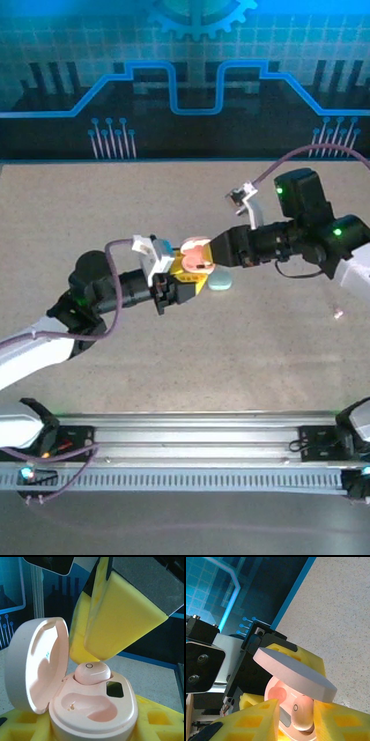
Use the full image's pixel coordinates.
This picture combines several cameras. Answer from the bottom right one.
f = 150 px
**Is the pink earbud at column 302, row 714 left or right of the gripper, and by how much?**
Right: 0.4cm.

